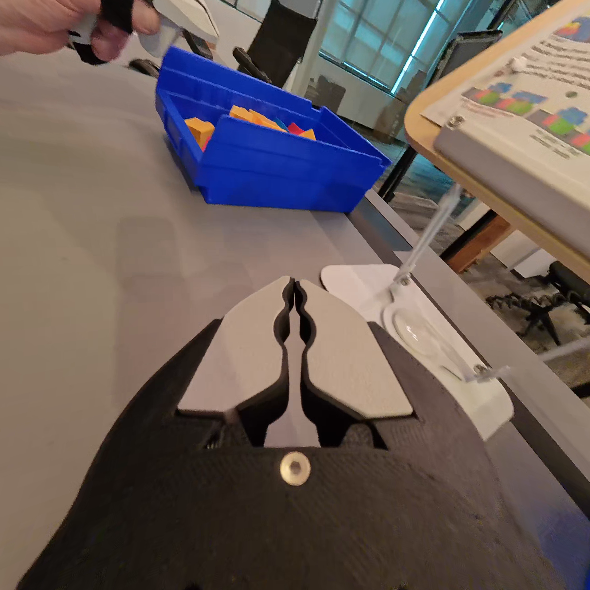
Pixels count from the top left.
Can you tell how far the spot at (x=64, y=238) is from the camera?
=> Looks like 199 millimeters.
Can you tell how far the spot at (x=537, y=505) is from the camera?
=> Looks like 208 millimeters.
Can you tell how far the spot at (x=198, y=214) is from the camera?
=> Looks like 285 millimeters.
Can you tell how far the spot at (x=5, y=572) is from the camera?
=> Looks like 96 millimeters.
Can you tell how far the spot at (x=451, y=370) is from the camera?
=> Looks like 266 millimeters.
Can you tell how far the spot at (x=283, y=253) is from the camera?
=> Looks like 300 millimeters.
